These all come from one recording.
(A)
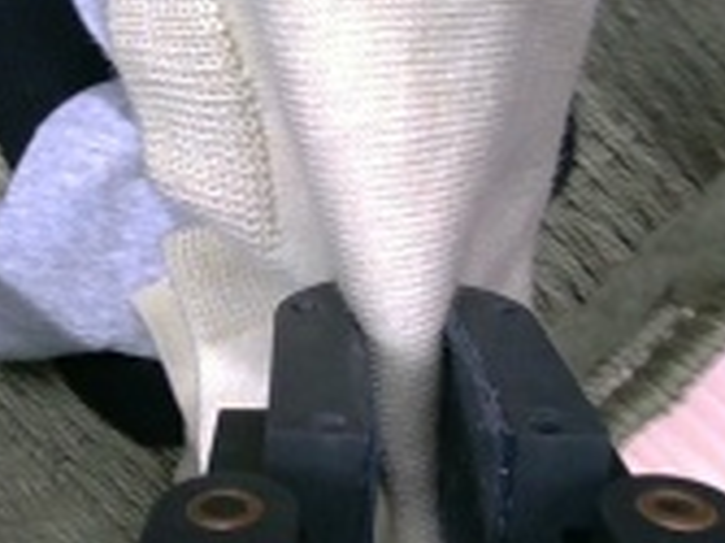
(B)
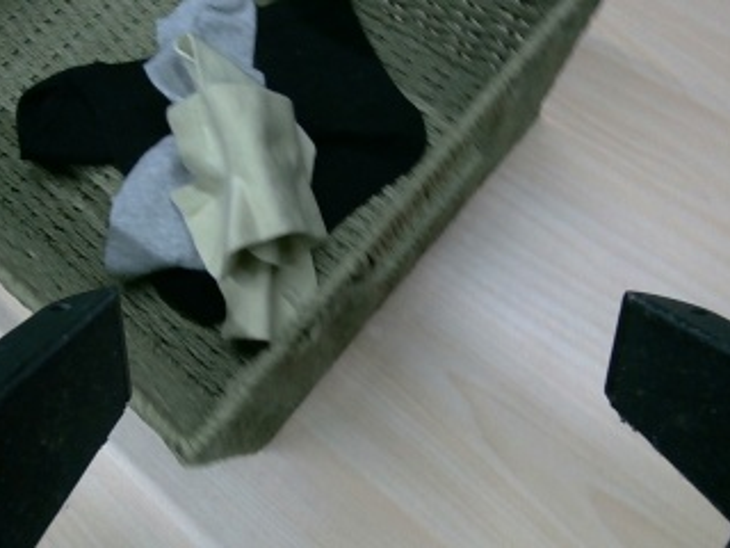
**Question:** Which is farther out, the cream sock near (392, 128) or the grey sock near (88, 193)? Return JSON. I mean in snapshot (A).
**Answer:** {"result": "grey sock"}

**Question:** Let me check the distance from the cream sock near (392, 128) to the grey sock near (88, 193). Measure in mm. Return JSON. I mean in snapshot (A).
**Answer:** {"result_mm": 198}

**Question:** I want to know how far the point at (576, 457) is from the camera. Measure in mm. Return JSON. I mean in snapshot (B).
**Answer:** {"result_mm": 256}

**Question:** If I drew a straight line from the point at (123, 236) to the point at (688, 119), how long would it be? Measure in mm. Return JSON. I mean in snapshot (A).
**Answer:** {"result_mm": 184}

